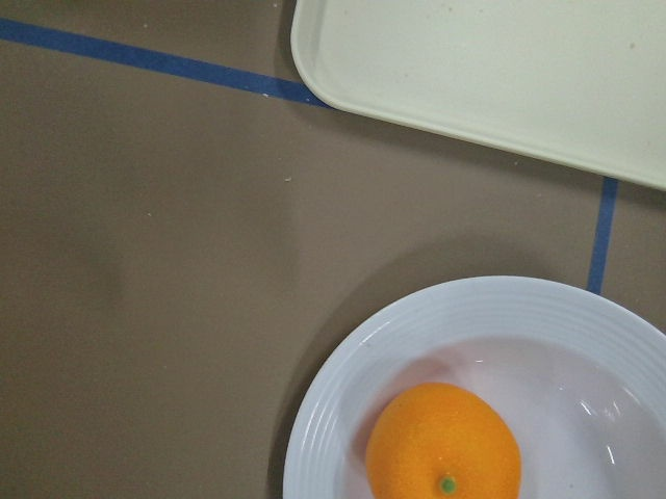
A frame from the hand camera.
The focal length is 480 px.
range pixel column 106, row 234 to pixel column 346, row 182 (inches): 5.0
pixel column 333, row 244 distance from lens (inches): 10.5
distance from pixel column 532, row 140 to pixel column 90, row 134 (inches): 9.5
